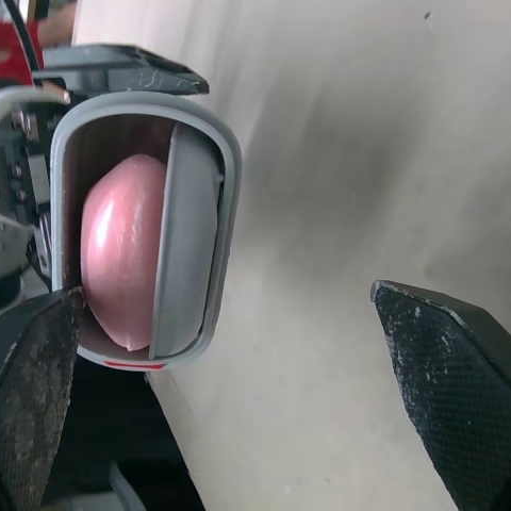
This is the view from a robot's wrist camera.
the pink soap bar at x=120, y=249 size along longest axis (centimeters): 4.2
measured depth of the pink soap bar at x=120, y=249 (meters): 0.089
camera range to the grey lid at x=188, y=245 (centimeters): 8.9
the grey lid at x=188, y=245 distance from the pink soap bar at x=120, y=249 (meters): 0.015
